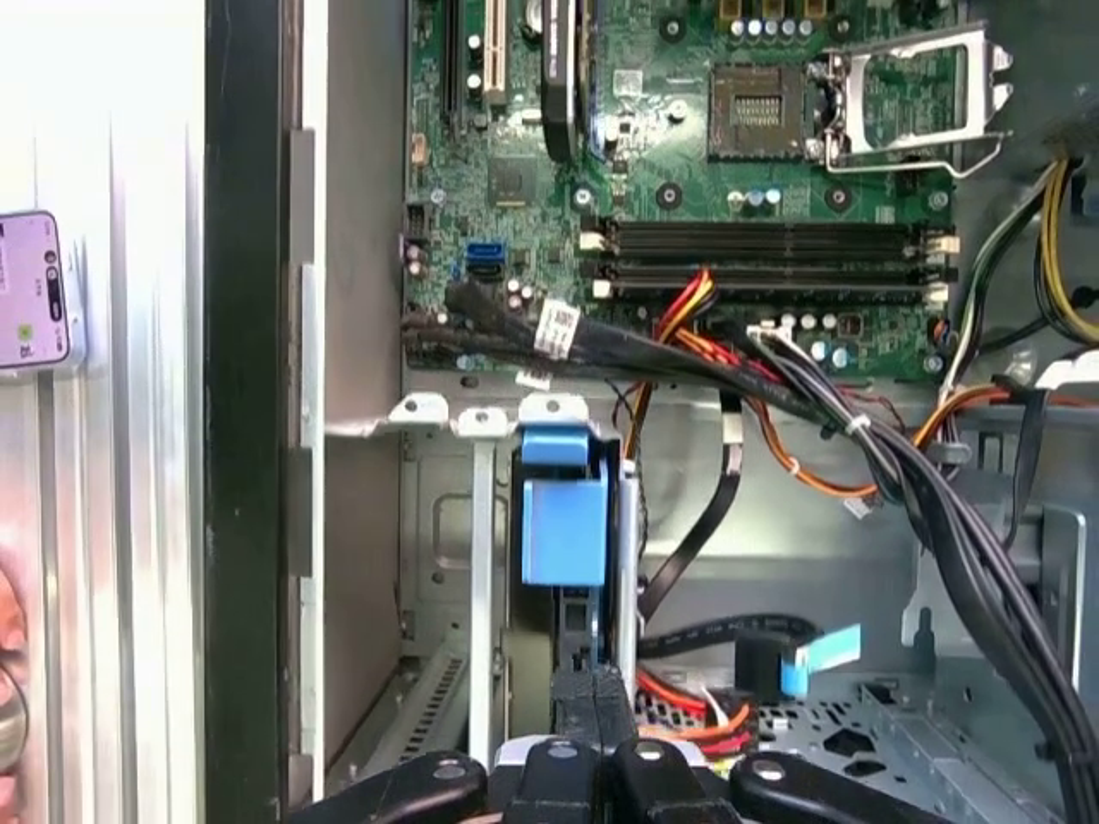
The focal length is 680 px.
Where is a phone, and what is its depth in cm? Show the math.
Position in the image: (31, 285)
Endpoints: (36, 212), (36, 366)
Size in pixels = 366 - 212 = 154 px
Real size: about 7.5 cm
Distance from the camera = focal length * real size / size in pixels = 680 * 7.5 / 154 = 33.1 cm
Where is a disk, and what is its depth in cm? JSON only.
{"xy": [562, 515], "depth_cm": 17.2}
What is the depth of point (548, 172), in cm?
30.8
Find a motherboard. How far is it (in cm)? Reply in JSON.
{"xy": [687, 102], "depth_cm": 30.4}
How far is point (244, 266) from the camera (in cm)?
15.7
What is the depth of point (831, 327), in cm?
29.4
